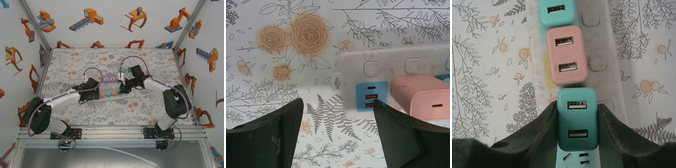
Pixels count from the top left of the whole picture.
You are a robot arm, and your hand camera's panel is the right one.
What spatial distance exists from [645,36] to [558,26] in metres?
0.111

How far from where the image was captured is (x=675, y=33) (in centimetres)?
20.8

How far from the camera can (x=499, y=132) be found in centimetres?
22.3

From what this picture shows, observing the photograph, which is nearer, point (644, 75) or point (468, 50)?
point (644, 75)

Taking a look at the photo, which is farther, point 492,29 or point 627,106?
point 492,29

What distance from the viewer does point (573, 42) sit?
0.466 ft

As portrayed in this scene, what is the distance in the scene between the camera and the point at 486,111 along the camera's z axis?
0.743 feet

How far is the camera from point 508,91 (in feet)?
0.739

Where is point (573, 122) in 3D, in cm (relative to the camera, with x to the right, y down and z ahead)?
(0.6, 2.3, 12.6)

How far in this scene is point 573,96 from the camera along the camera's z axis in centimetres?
12.9

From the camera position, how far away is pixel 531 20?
0.195 metres

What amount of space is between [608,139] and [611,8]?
17.5 cm

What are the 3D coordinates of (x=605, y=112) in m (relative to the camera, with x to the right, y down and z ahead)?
(0.024, 0.016, 0.117)

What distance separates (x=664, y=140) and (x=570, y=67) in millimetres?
133

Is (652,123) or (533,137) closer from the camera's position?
(533,137)

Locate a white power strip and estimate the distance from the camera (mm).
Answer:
(593,40), 188 mm

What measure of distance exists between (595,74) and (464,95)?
0.145m

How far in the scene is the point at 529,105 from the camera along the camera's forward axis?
221 mm

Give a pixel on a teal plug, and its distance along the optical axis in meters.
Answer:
(577, 129), 0.125 meters
